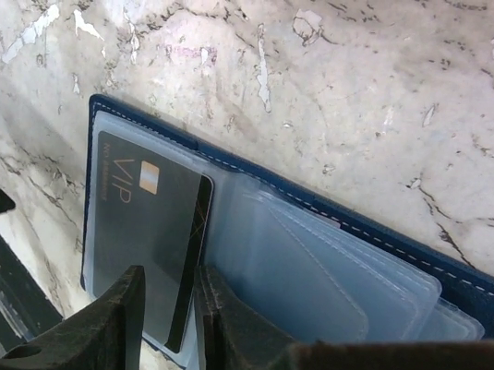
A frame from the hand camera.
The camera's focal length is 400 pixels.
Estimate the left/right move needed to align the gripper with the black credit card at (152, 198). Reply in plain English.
To be in line with the black credit card, the fingertips should slide 7 mm left.

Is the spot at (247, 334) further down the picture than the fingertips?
Yes.

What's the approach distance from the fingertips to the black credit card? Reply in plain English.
The forward distance from the fingertips along the tool axis to the black credit card is 21 mm.

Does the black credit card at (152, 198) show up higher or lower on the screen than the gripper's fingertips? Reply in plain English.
The black credit card at (152, 198) is higher in the image.

